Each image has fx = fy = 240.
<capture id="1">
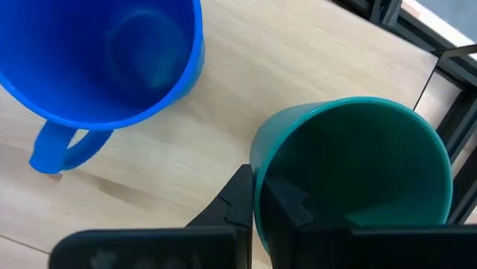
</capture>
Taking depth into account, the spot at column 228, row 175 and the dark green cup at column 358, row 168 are 0.103 meters apart.
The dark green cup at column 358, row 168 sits 0.140 meters from the camera.
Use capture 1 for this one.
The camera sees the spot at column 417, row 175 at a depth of 0.109 meters.
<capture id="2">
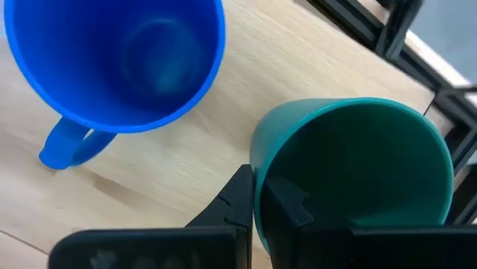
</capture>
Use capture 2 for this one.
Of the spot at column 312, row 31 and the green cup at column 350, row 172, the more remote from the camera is the spot at column 312, row 31.
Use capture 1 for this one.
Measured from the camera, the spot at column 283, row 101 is 0.199 meters away.
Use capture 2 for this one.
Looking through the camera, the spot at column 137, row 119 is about 0.117 meters away.
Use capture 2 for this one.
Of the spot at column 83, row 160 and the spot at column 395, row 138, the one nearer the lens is the spot at column 395, row 138.
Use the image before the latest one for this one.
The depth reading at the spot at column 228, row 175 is 0.206 meters.
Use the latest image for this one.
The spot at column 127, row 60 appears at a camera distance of 0.185 meters.
